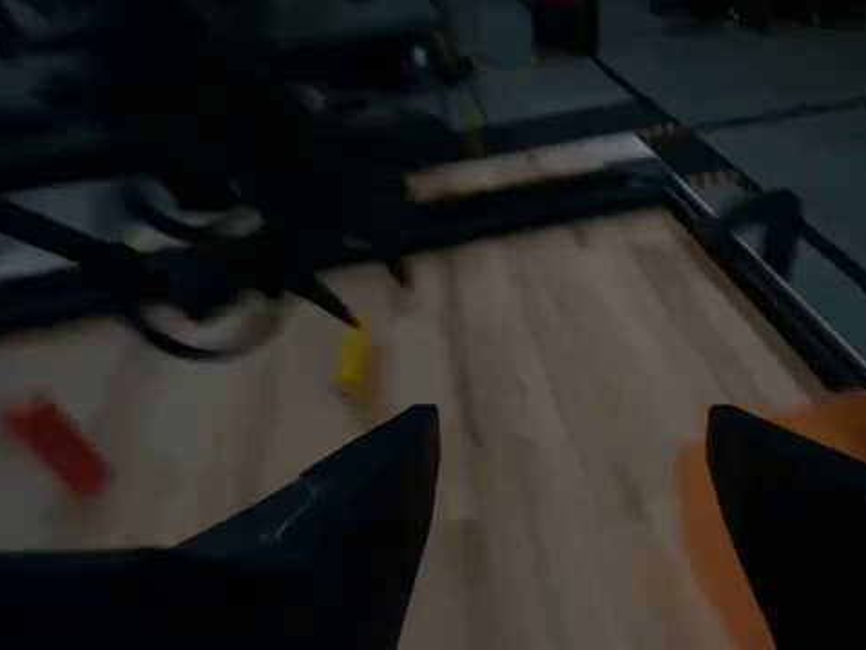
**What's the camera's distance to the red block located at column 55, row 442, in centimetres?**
~36.0 cm

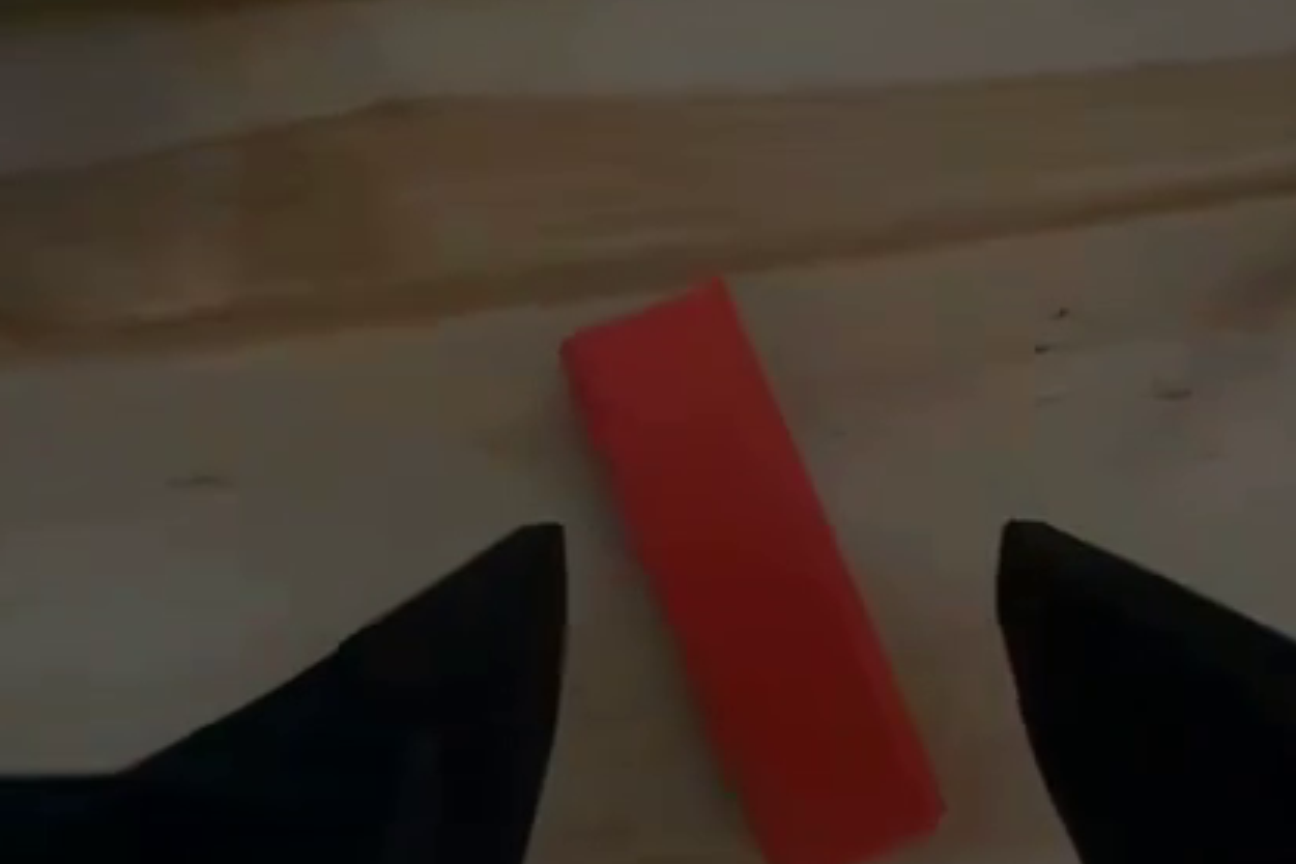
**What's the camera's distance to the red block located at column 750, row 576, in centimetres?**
~13.7 cm

